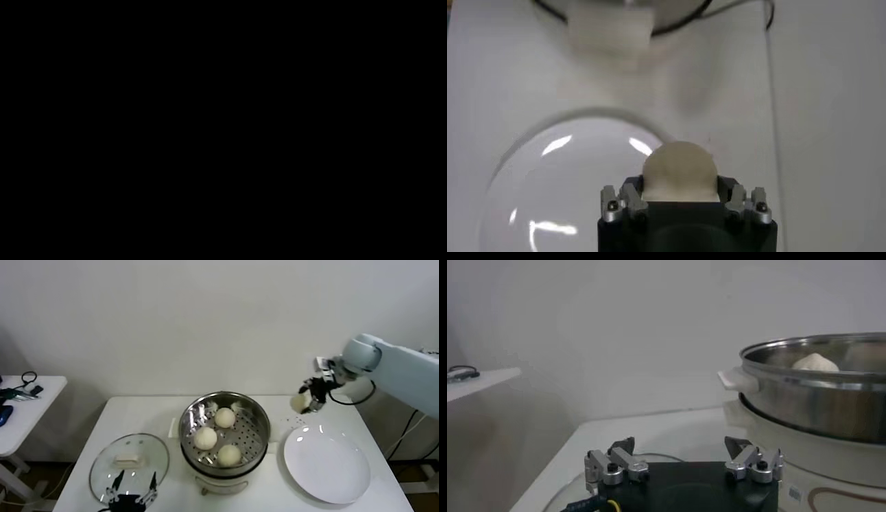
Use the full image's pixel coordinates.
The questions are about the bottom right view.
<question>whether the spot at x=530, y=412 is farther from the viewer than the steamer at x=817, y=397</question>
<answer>yes</answer>
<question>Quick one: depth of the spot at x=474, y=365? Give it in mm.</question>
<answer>It's about 655 millimeters away.</answer>
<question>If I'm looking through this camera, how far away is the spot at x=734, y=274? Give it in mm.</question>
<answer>It's roughly 595 millimeters from the lens.</answer>
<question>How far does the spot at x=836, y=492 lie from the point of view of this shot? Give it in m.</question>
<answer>Somewhere near 0.249 meters.</answer>
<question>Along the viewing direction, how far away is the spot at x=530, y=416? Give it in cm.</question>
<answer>Somewhere near 71.3 centimeters.</answer>
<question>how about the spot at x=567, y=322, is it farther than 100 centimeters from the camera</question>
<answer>no</answer>
